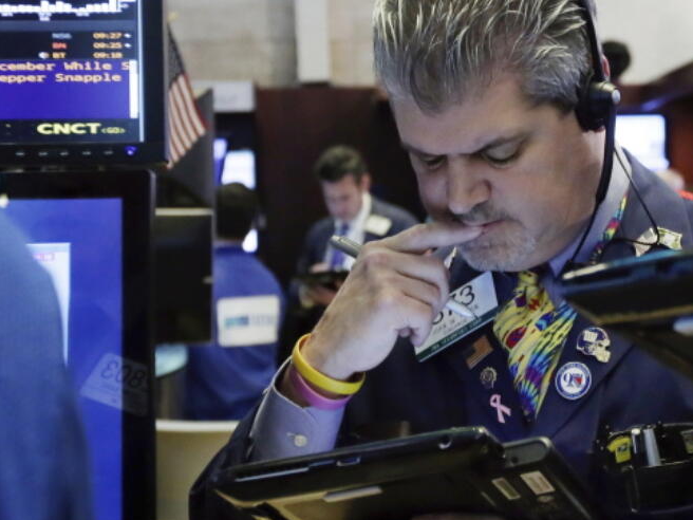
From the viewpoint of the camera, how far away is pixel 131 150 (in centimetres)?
171

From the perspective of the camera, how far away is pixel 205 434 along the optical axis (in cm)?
351

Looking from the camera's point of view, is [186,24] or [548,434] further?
[186,24]

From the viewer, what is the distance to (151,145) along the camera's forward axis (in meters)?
1.71

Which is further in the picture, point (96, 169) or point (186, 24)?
point (186, 24)

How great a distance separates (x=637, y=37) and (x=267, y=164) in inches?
127

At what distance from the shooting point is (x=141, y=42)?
1724 millimetres

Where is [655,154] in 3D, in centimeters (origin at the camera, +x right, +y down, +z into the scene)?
(241, -82, 985)

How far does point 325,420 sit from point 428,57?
47 cm

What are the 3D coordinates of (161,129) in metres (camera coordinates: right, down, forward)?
(-0.25, -0.17, 1.71)

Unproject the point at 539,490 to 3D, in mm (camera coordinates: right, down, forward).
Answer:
(187, 224, 1239)

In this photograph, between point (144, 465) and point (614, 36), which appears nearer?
point (144, 465)

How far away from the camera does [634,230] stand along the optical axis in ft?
5.31

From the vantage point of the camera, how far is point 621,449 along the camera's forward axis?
57.3 inches

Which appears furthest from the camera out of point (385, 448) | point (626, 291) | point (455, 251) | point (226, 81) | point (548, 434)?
point (226, 81)

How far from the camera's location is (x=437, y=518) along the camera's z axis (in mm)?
1357

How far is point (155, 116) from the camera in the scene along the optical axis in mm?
1711

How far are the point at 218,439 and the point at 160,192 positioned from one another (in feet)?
2.97

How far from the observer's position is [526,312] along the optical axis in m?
1.65

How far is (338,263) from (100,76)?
504 centimetres

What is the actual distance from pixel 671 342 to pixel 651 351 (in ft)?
0.15

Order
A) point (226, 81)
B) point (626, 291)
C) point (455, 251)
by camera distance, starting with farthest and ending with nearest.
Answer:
point (226, 81) > point (455, 251) > point (626, 291)

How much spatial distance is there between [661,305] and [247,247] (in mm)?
4573
